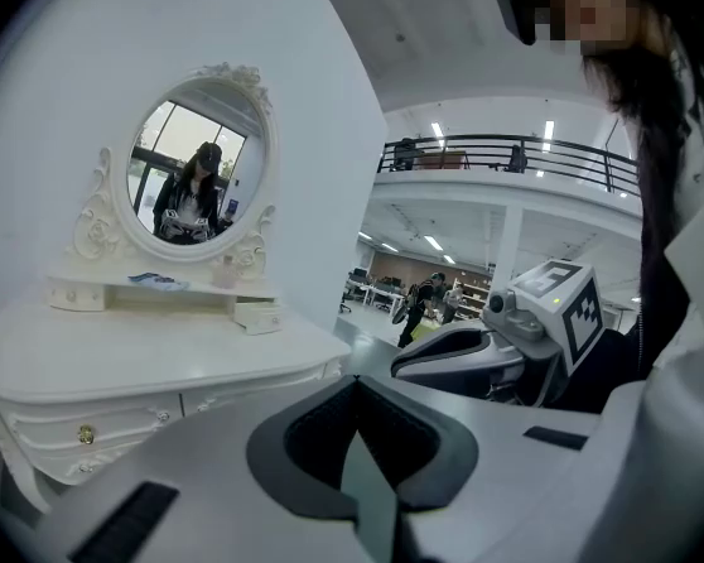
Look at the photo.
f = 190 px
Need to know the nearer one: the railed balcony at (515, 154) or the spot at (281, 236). The spot at (281, 236)
